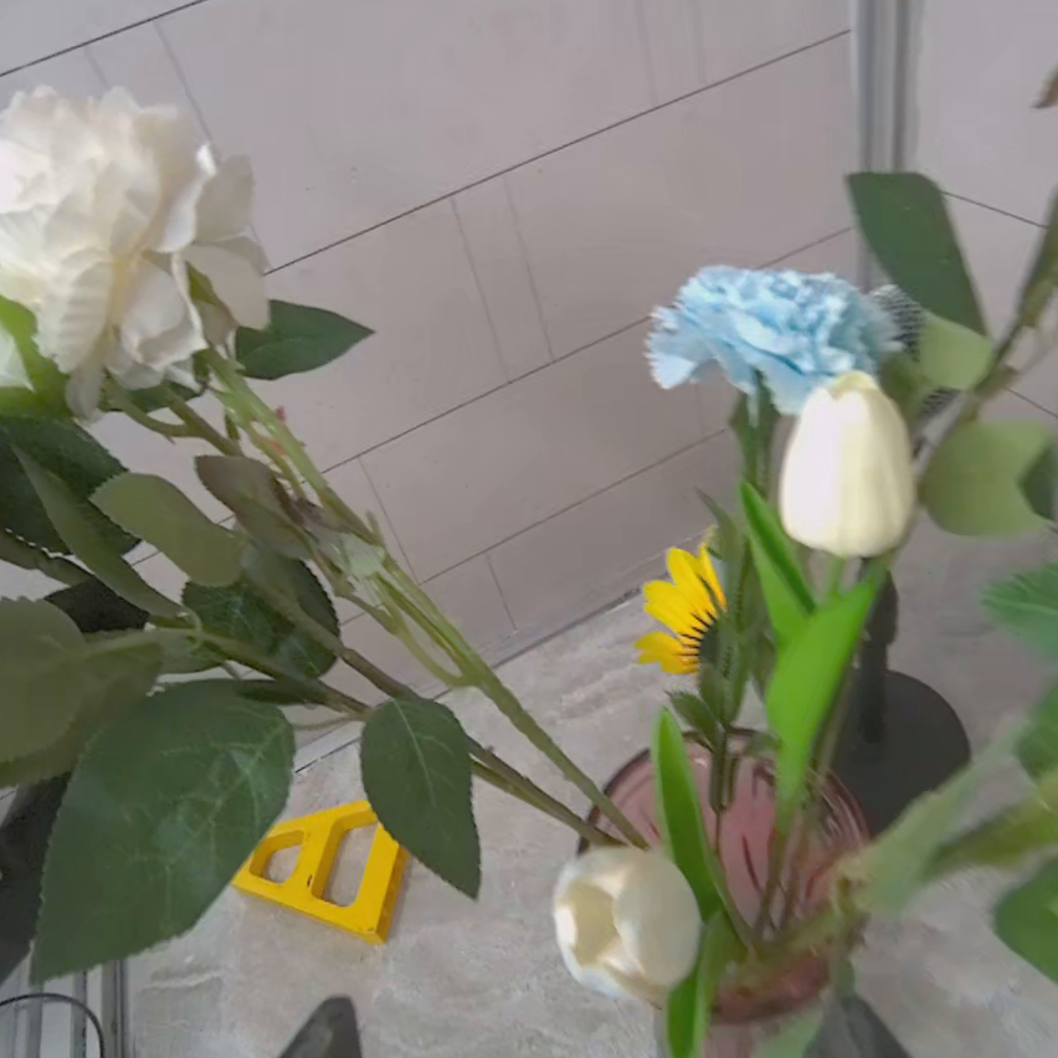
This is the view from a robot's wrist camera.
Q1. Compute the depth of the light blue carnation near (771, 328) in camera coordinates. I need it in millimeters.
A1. About 224 millimeters from the camera.

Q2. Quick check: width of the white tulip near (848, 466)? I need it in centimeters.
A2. Somewhere near 3.3 centimeters.

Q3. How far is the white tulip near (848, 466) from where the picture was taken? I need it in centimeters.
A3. It's about 21.1 centimeters away.

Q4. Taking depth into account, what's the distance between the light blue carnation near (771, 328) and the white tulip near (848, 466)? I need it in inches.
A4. Straight line: 1.6 inches.

